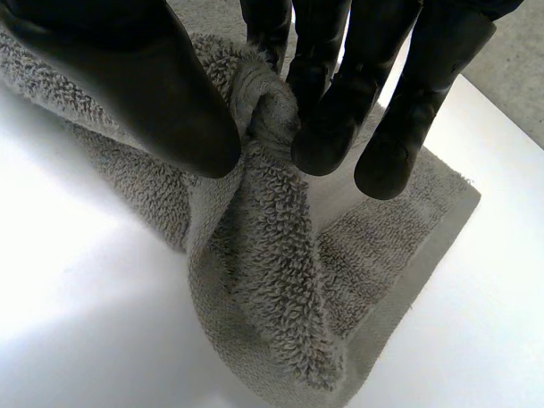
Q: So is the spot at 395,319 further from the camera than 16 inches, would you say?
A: no
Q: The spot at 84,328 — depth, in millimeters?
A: about 136 millimeters
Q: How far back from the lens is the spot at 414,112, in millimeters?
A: about 115 millimeters
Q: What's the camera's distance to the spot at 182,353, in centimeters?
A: about 14.5 centimeters
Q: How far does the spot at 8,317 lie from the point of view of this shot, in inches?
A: about 5.1 inches
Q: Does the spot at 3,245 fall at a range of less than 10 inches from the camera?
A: yes
